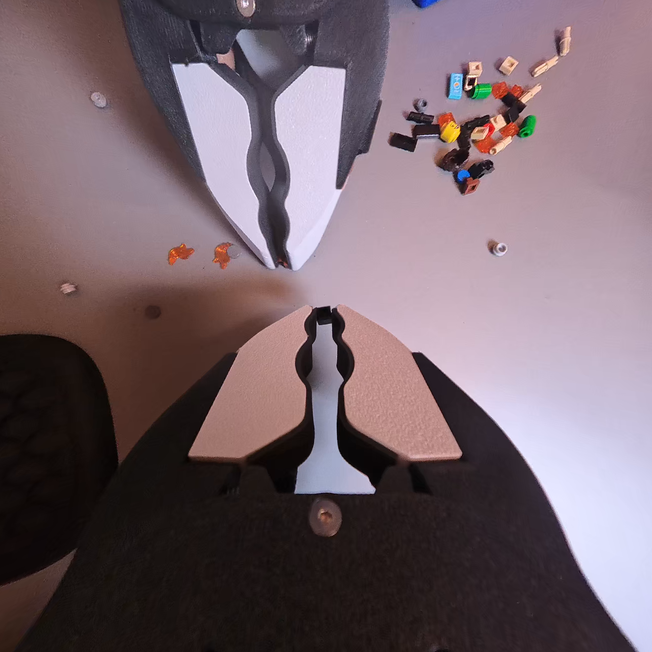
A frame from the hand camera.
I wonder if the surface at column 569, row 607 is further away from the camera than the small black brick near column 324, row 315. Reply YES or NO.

NO

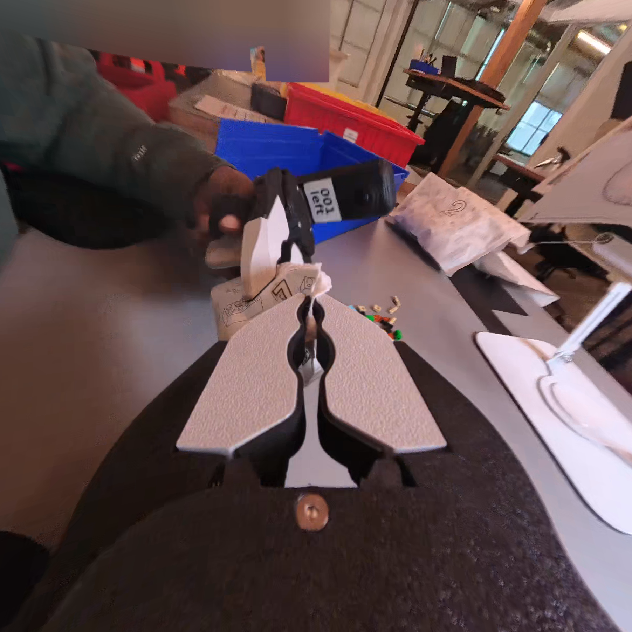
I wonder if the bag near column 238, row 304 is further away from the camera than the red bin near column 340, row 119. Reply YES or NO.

NO

